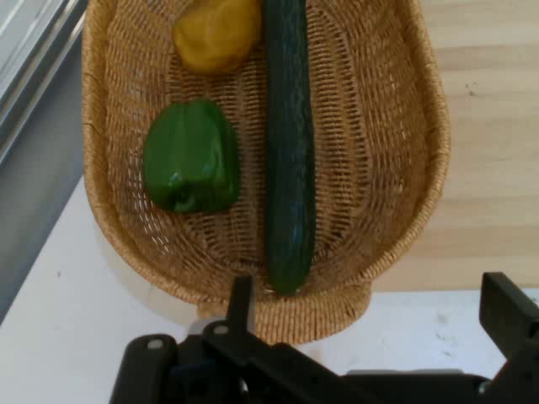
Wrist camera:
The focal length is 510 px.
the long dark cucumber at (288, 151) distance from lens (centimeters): 38.5
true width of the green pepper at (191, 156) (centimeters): 7.7
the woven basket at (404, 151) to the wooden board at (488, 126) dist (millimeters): 84
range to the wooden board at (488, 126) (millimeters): 432
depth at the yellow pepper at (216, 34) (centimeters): 41.2
